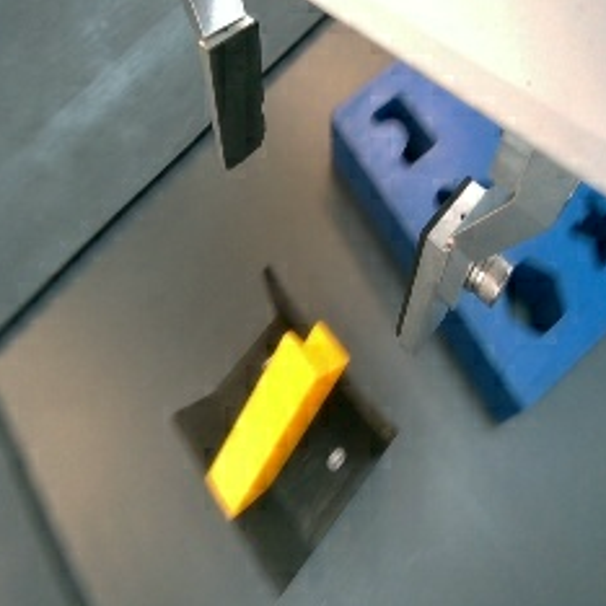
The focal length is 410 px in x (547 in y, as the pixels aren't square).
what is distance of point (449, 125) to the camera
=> I'd estimate 13.0 inches.
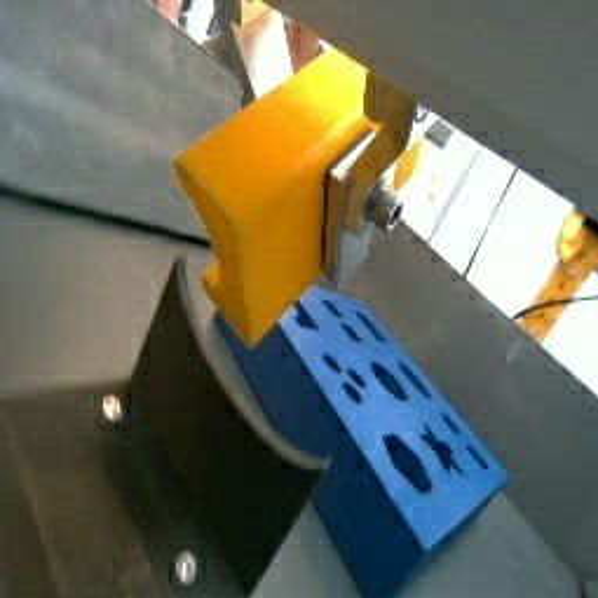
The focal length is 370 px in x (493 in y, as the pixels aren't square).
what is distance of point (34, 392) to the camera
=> I'd estimate 7.1 inches.
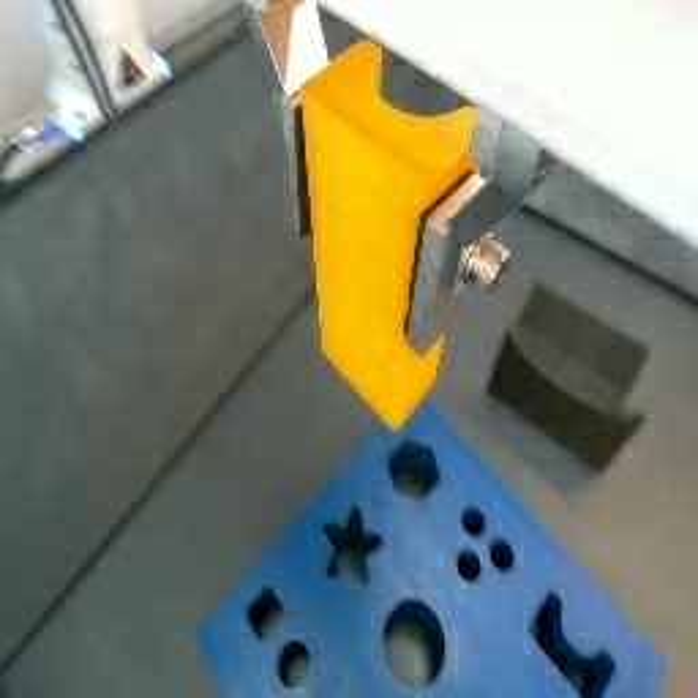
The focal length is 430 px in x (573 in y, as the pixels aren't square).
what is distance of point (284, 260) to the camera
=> I'd estimate 18.9 inches.
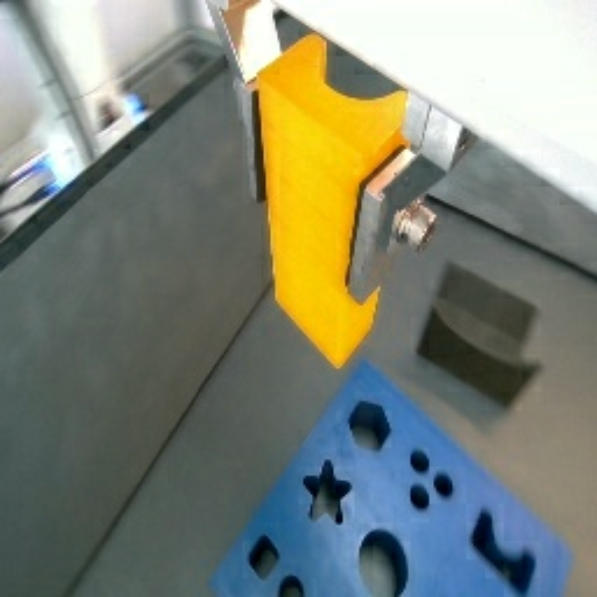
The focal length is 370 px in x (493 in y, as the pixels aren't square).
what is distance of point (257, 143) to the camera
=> I'd estimate 5.5 inches.
